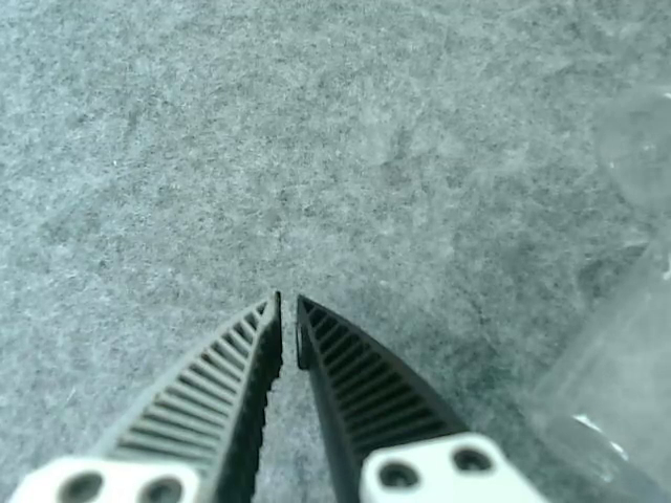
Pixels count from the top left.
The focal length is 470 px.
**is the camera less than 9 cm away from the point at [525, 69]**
No.

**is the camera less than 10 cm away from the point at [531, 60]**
No.

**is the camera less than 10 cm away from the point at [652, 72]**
No.

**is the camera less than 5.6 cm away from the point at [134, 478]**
No.

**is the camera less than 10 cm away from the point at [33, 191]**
No.

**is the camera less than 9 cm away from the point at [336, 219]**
No.

